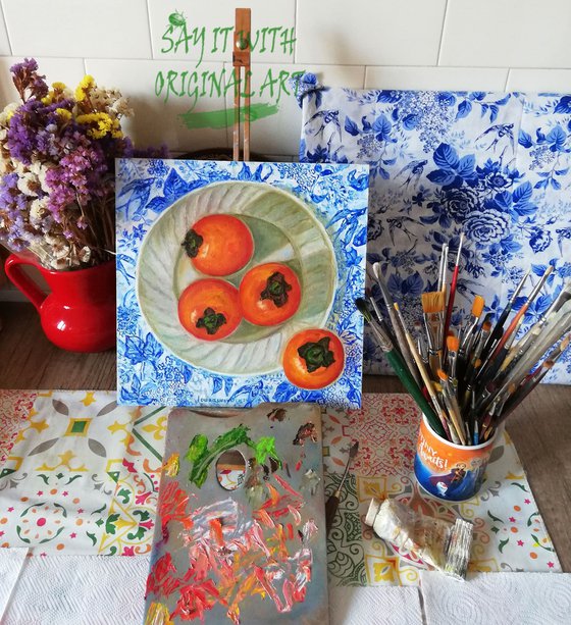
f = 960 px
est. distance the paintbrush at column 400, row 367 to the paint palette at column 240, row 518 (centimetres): 20.6
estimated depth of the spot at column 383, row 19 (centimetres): 97.2
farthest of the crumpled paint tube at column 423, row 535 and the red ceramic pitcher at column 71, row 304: red ceramic pitcher
